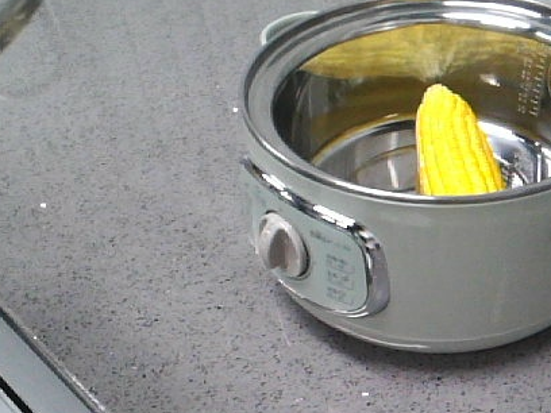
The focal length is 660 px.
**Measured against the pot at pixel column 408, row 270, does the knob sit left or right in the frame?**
left

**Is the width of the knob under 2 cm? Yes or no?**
no

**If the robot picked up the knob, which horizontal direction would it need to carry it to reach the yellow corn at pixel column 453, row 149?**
right

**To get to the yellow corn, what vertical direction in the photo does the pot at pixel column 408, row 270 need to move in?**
up

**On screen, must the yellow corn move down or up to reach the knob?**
down

